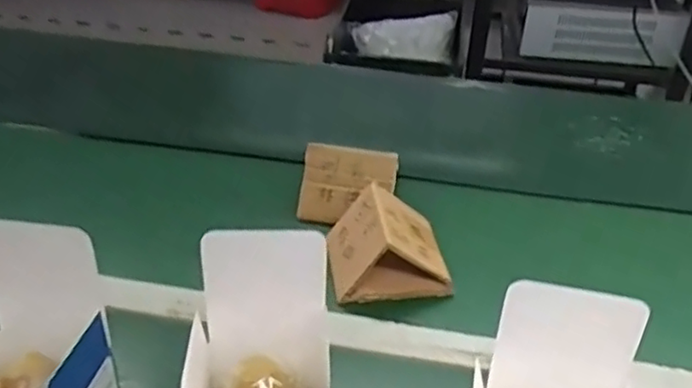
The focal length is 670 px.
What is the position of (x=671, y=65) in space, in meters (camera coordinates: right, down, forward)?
(1.011, -0.401, 2.096)

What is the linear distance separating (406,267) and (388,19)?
2.378m

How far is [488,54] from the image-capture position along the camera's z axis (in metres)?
2.262

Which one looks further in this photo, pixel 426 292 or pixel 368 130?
pixel 368 130

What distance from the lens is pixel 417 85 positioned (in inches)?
45.98

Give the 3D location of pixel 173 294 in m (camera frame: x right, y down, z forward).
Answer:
(-0.159, 0.093, 0.622)

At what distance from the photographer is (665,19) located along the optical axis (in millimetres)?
2065

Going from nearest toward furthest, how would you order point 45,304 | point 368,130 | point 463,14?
point 45,304
point 368,130
point 463,14

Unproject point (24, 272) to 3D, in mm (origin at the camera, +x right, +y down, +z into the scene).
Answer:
(-217, 53, 455)

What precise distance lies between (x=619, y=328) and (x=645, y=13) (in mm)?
1937

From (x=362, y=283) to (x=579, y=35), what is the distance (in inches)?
70.91

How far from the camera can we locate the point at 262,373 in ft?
1.459

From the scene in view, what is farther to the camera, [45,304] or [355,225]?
[355,225]

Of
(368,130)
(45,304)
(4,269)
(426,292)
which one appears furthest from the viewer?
(368,130)

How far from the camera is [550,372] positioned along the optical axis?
1.363 feet

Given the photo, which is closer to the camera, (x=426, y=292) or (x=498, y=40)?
(x=426, y=292)

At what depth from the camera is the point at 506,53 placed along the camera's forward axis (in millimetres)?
2324

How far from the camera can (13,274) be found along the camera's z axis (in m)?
0.452

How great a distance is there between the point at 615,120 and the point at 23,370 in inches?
32.63

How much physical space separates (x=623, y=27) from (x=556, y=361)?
6.390 ft

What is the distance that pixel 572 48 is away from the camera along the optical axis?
219.4 cm

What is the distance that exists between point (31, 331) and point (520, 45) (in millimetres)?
2024

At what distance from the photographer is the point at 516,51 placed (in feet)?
7.435
